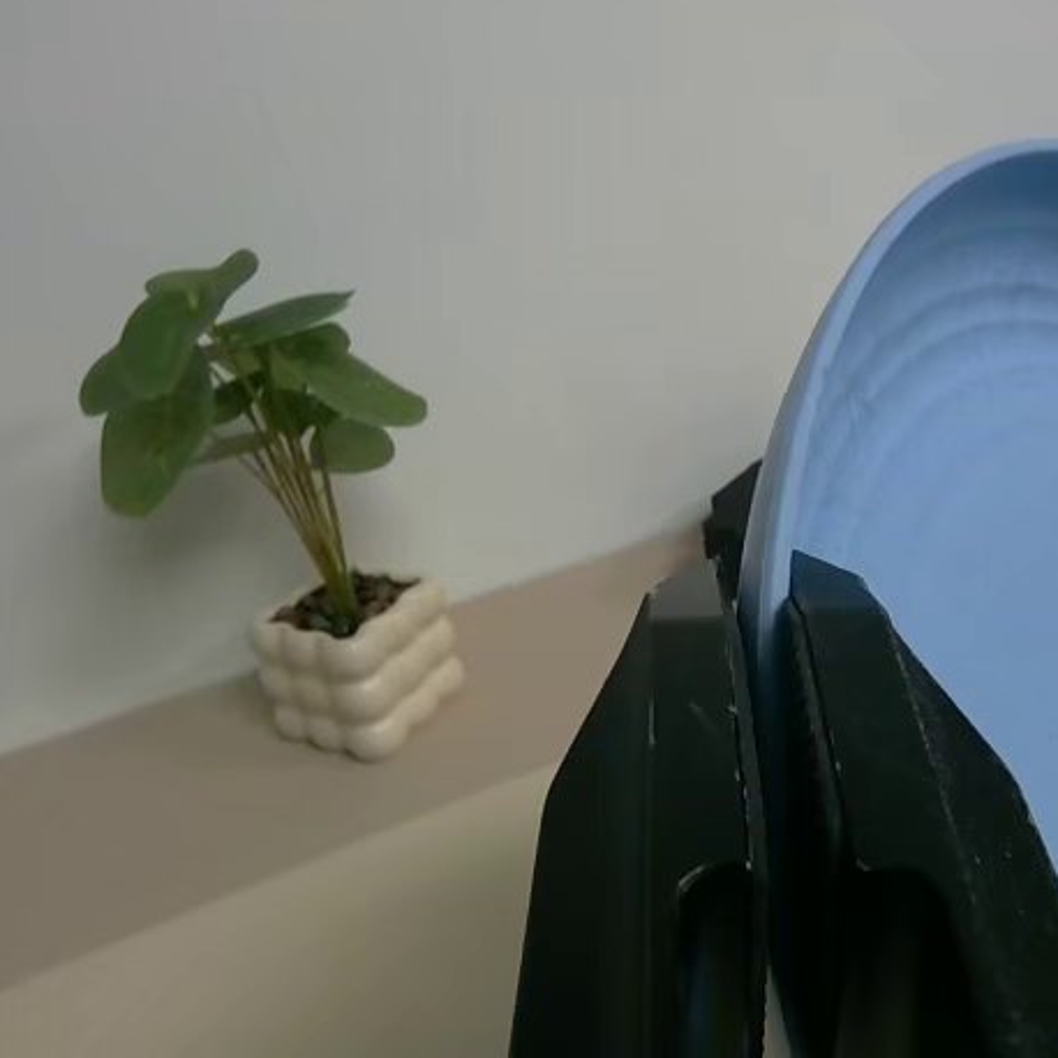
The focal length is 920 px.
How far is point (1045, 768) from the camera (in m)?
0.13
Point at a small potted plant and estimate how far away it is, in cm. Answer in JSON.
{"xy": [262, 389], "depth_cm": 49.4}
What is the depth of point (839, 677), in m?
0.07
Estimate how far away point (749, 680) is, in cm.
8.2
